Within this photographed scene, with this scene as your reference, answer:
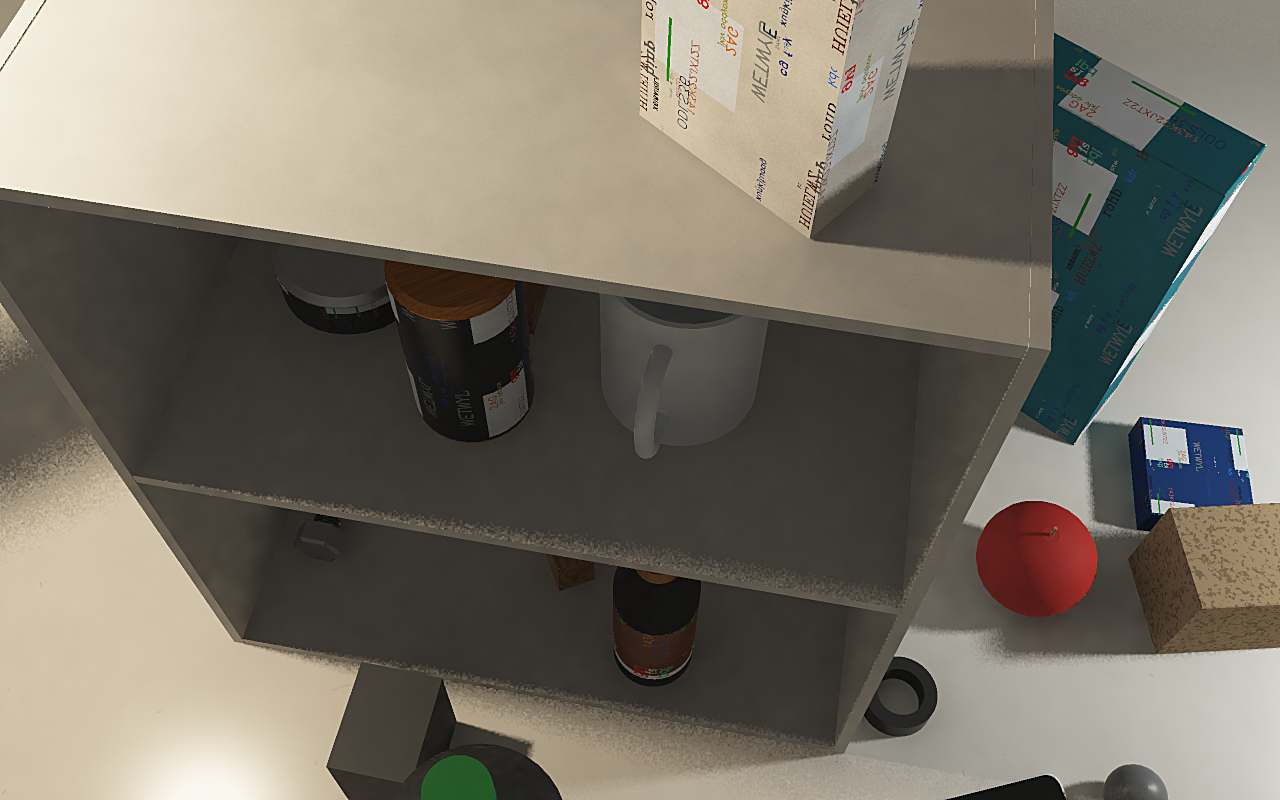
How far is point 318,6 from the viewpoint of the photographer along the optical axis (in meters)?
0.53

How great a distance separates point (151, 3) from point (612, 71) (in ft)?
0.65

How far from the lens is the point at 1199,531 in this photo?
848mm

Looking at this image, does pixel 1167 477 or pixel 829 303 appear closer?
pixel 829 303

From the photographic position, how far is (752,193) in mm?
476

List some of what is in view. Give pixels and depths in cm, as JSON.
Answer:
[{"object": "can", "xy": [463, 348], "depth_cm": 61.0}, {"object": "box", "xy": [1185, 467], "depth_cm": 93.6}]

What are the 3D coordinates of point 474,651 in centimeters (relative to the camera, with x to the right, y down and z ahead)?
(-11.5, 17.4, 87.3)

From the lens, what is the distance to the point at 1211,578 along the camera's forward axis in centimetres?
82.9

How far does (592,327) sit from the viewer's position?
0.73 metres

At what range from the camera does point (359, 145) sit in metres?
0.49

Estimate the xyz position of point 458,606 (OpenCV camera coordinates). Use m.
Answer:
(-0.128, 0.146, 0.890)

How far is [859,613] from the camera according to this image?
821mm

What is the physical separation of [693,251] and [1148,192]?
16.81 inches

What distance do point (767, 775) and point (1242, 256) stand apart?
2.038 feet

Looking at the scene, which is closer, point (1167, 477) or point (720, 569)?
point (720, 569)

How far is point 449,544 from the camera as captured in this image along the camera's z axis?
36.06 inches

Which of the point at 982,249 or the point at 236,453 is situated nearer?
the point at 982,249

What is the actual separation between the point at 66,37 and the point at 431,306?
188 mm
